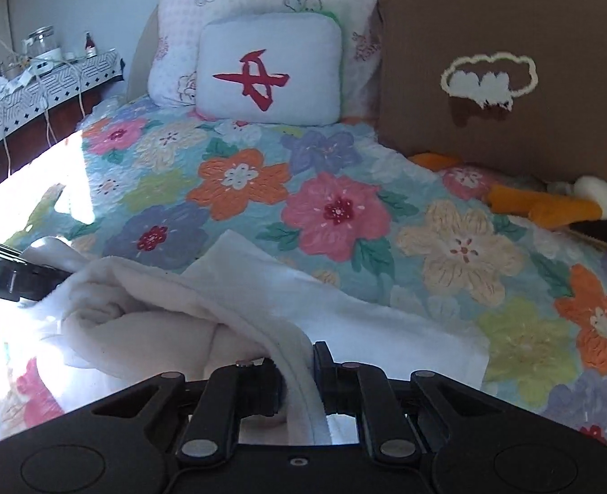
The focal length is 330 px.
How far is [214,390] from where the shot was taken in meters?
0.08

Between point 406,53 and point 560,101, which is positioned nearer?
point 560,101

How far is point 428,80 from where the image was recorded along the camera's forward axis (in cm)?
46.6

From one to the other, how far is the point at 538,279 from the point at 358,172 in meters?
0.31

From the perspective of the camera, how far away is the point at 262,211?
454mm

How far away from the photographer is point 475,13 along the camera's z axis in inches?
15.12

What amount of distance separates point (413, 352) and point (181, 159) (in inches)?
20.32

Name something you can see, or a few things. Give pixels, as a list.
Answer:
- white garment (257, 296)

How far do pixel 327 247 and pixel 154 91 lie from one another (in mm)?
720

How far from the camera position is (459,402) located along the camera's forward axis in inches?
2.92

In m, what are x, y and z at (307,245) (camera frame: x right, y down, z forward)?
(0.004, -0.002, 0.408)

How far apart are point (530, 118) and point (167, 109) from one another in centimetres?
78.8

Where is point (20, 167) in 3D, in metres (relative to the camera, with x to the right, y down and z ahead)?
(-1.096, -0.341, 0.938)

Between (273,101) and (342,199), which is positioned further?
(273,101)

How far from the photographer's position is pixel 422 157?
1.712 ft

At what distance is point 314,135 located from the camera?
591 mm

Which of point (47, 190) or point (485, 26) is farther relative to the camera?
point (47, 190)

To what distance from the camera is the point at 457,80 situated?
43.4cm
